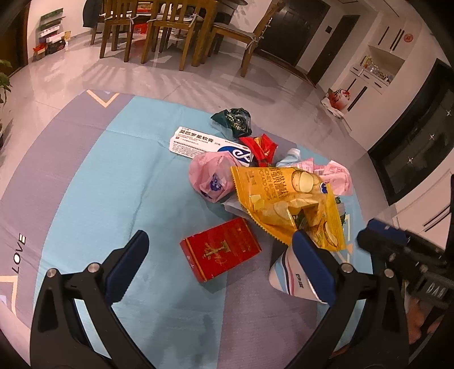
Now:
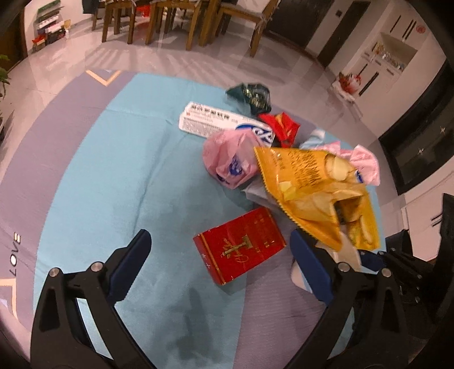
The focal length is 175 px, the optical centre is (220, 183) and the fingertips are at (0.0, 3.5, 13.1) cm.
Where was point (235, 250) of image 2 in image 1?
[214, 253]
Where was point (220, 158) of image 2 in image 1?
[202, 176]
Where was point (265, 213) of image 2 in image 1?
[242, 222]
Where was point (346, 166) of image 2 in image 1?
[312, 180]
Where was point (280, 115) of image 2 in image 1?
[259, 137]
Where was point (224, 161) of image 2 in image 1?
[206, 178]
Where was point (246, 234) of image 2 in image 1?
[225, 240]
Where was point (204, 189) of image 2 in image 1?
[190, 202]
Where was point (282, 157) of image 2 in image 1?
[254, 174]
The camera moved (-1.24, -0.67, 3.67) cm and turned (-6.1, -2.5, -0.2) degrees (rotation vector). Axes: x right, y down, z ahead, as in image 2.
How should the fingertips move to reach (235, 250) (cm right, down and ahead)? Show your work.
In image 1: (214, 253)
Lens distortion: small
With the camera's turn undone = (214, 253) rotated by (6.1, 2.5, 0.2) degrees = (222, 232)
Disparity in y = 232 - 250 = -18 px
Pixels from centre = 232 - 183 = 49 px
Depth = (focal length * move down - pixels from centre * move ahead) / disparity = (175 * (-0.67) - 49 * 3.67) / (-18) = (-117.25 - 179.83) / (-18) = -297.08 / (-18) = 16.5 cm
Right of the camera ≈ 1.5 cm
Down from the camera ≈ 6.7 cm
From the fingertips = (right, down, depth) - fingertips = (1.5, 6.7, 16.5) - (0.0, 3.5, 13.1) = (1.5, 3.2, 3.4) cm
Between the fingers? no
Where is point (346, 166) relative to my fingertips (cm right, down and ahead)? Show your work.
In image 1: (312, 180)
Lens distortion: too large to triangulate
Depth by eye ≈ 14.5 cm
Right of the camera ≈ 12.9 cm
Down from the camera ≈ -1.7 cm
From the fingertips = (right, down, depth) - fingertips = (12.9, -1.7, 14.5) - (0.0, 3.5, 13.1) = (12.9, -5.2, 1.4) cm
Between the fingers? no
